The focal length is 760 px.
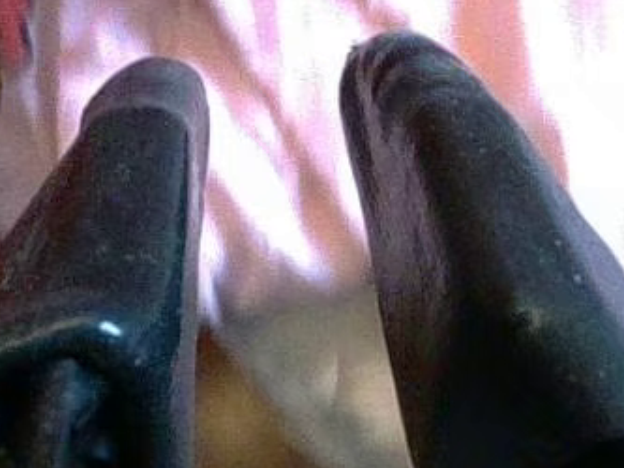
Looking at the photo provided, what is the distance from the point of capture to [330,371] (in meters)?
0.33

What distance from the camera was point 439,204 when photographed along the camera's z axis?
2.59 inches

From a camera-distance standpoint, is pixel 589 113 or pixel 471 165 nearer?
pixel 471 165

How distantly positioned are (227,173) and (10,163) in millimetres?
108

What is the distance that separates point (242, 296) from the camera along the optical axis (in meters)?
0.30

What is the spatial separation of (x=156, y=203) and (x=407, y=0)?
0.23 meters

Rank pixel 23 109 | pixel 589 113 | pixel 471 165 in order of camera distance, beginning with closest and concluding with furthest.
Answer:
pixel 471 165 < pixel 589 113 < pixel 23 109

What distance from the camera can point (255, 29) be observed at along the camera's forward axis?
0.27 m

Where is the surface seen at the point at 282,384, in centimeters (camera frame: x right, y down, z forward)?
(-1.5, 7.0, 35.5)

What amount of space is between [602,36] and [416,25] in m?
0.06

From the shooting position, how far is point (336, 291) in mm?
294

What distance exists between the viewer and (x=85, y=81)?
287 mm

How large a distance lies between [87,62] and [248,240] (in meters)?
0.10

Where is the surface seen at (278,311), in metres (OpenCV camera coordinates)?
(-0.015, 0.032, 0.319)

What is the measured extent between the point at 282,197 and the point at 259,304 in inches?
1.90

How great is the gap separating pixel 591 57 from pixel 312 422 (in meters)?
0.20

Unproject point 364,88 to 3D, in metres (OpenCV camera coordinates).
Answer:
(0.006, -0.018, 0.093)

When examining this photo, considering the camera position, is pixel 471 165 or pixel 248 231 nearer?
pixel 471 165

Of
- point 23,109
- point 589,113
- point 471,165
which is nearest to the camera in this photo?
point 471,165

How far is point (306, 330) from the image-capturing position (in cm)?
32.2

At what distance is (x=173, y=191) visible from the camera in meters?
0.07

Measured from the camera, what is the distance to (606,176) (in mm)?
258
